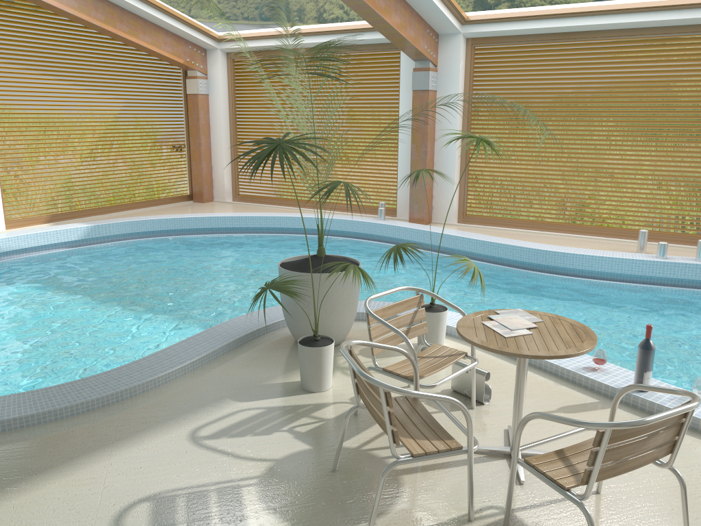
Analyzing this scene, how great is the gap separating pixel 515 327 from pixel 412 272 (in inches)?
198

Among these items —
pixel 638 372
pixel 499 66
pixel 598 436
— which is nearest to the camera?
pixel 598 436

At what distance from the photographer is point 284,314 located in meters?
4.82

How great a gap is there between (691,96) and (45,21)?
10.1 meters

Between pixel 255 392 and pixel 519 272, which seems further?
pixel 519 272

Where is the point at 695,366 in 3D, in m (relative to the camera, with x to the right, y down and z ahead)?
(2.92, 0.88, 5.14)

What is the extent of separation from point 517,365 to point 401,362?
73 cm

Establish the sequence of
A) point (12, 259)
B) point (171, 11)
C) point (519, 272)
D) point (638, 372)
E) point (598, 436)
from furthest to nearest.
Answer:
point (171, 11) → point (12, 259) → point (519, 272) → point (638, 372) → point (598, 436)

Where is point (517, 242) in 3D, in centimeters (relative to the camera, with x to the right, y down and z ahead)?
(234, -29, 852)

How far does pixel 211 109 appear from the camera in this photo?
12416 mm

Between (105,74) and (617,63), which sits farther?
(105,74)

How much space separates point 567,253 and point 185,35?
8.07 meters

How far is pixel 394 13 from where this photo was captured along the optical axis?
27.4 ft

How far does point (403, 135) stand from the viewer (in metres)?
10.4

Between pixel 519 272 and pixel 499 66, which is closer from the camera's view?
pixel 519 272

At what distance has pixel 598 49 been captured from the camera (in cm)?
905

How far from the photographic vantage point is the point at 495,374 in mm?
4343

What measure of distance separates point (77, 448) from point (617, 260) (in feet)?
21.6

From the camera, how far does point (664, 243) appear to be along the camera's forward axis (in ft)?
24.9

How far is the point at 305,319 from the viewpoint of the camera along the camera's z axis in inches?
183

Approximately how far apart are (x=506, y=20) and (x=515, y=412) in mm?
7490

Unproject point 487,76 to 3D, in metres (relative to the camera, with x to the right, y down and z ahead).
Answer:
(2.24, -3.05, 9.94)

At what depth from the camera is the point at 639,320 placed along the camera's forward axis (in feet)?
20.6
